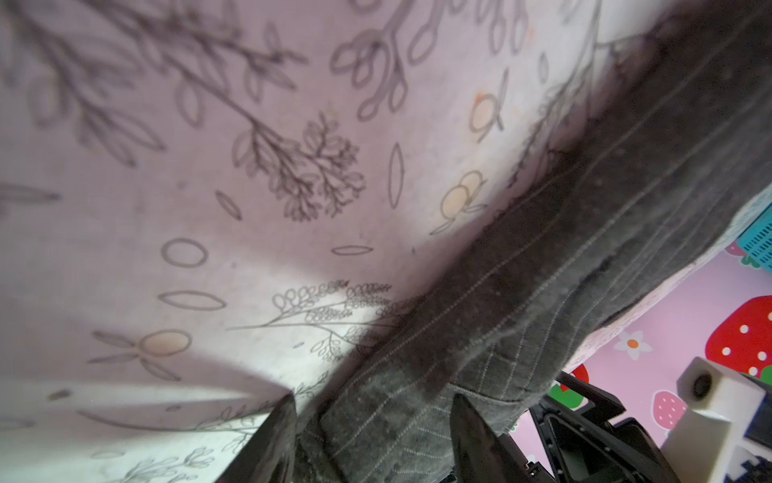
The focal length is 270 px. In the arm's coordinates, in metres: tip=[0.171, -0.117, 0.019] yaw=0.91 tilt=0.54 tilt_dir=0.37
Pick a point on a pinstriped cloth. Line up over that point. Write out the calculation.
Pinstriped cloth: at (671, 163)
Where the gripper would land: (356, 369)
Error right in the image ≈ 0.061 m
Error up in the image ≈ 0.076 m
Image right, in the arm's axes = (cos(yaw), sin(yaw)) = (cos(0.91), sin(0.91)) = (0.614, 0.790)
Image up, in the arm's axes = (-sin(yaw), cos(yaw)) = (-0.790, 0.614)
Move = error right × image right + error up × image up = 0.061 × (0.614, 0.790) + 0.076 × (-0.790, 0.614) = (-0.023, 0.095) m
New position = tip + move = (0.171, -0.117) + (-0.023, 0.095) = (0.148, -0.022) m
Distance to move = √((-0.023)² + 0.095²) = 0.098 m
Lined up before the move (within 0.02 m)? 0.098 ≥ 0.02, so no
